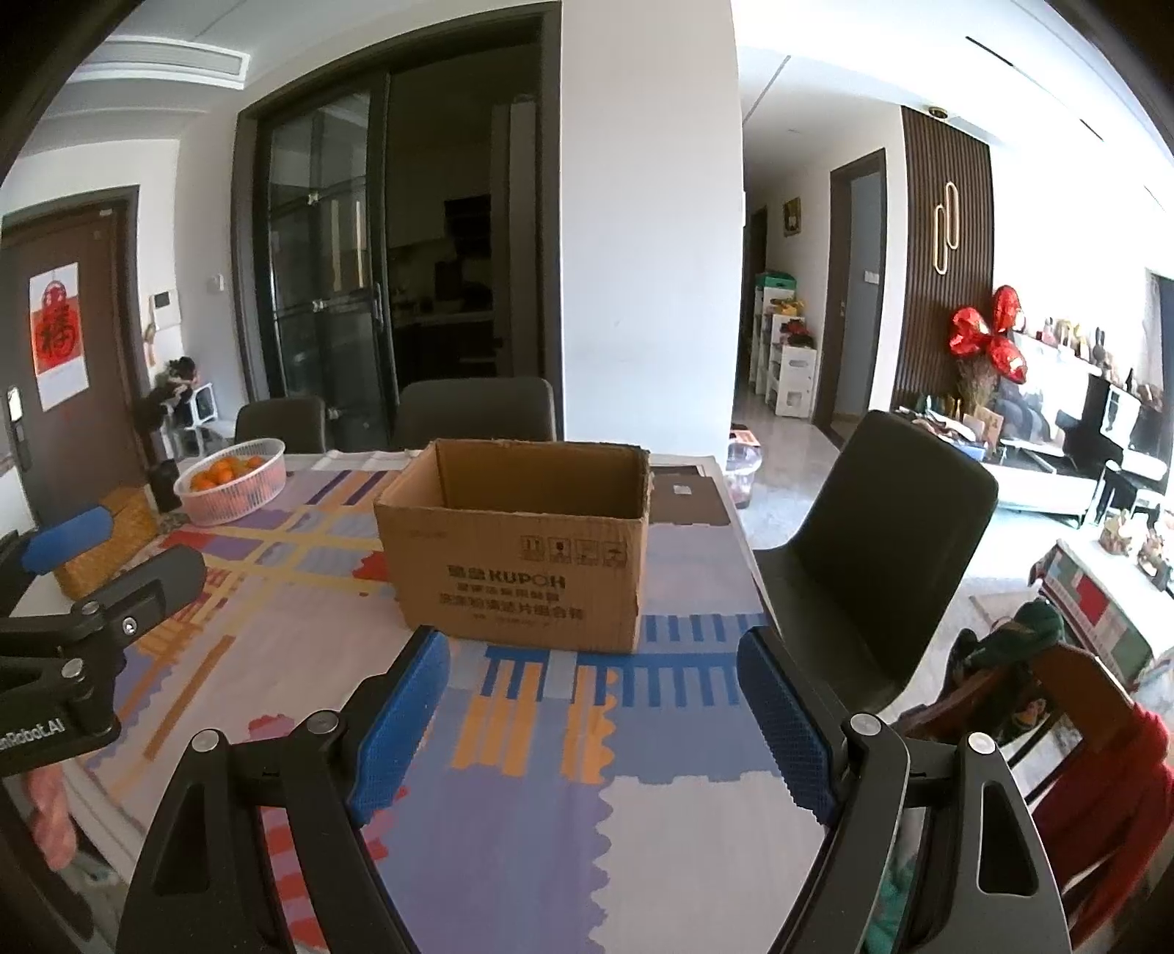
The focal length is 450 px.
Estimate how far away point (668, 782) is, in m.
0.286
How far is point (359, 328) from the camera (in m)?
1.597
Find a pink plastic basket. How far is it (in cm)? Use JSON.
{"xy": [221, 505], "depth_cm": 58.7}
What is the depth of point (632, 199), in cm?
119.9
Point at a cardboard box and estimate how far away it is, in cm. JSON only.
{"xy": [507, 541], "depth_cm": 34.8}
